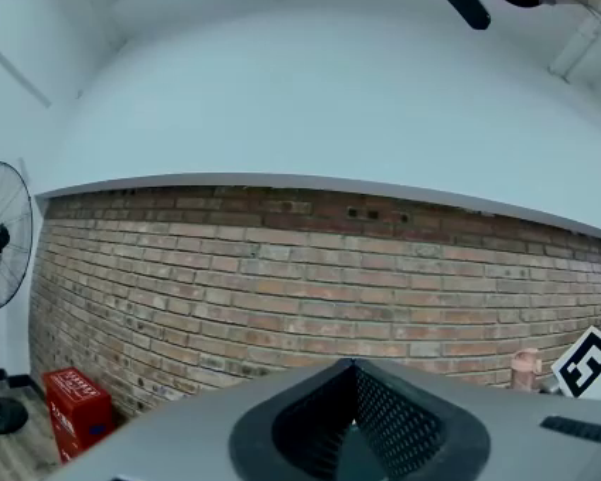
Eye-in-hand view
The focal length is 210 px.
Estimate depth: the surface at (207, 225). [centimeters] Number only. 89.0
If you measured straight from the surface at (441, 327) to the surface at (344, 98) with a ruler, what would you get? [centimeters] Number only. 96.8
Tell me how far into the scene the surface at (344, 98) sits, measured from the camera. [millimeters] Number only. 771
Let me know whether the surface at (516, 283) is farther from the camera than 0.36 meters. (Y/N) Y
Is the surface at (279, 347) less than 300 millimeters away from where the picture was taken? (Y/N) N
